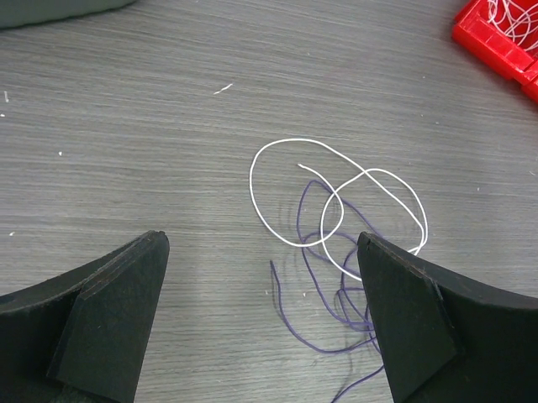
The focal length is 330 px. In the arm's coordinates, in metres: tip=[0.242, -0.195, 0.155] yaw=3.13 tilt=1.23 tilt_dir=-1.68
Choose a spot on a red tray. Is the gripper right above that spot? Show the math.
Red tray: at (516, 63)
Where the gripper would land: (219, 279)
Offset right in the image ≈ 0.352 m
Offset up in the image ≈ 0.267 m
Image right, in the arm's axes = (cos(yaw), sin(yaw)) = (cos(3.13), sin(3.13)) = (-1.000, 0.012)
Image up, in the arm's axes = (-sin(yaw), cos(yaw)) = (-0.012, -1.000)
Move = offset right × image right + offset up × image up = 0.352 × (-1.000, 0.012) + 0.267 × (-0.012, -1.000) = (-0.355, -0.263) m
New position = tip + move = (0.242, -0.195) + (-0.355, -0.263) = (-0.113, -0.458) m
Distance to move = √((-0.355)² + (-0.263)²) = 0.442 m
Lined up (within 0.02 m)? 0.442 ≥ 0.02, so no
